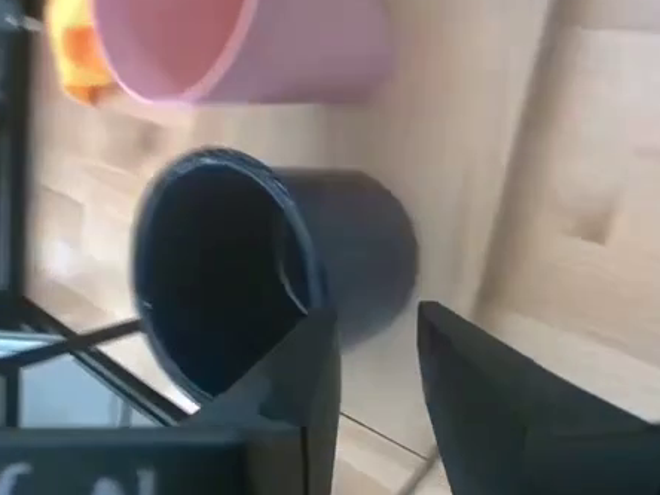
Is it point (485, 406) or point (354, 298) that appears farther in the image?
point (354, 298)

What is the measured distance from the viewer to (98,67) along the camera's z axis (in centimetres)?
39.2

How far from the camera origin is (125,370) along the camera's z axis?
46.9cm

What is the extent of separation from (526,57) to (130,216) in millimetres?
354

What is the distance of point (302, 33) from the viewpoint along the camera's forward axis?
0.167m

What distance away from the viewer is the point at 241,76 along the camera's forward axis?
6.32 inches

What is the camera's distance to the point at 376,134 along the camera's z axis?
24.3 centimetres

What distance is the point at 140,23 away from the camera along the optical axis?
0.182 meters

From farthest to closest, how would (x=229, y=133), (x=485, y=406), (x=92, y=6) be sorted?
(x=229, y=133)
(x=92, y=6)
(x=485, y=406)

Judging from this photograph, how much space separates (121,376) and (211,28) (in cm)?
37.6

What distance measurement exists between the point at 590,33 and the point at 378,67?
100 mm

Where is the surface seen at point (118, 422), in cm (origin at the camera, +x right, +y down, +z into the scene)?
(-21.1, 17.5, 48.8)

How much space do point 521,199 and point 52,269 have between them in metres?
0.484

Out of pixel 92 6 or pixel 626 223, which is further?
pixel 626 223

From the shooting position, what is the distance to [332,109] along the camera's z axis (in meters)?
0.255

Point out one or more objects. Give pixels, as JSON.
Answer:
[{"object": "black mug", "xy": [344, 257]}]

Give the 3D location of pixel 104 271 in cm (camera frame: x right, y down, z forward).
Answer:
(-21.4, 2.3, 46.6)

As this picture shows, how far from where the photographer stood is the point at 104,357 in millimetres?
490
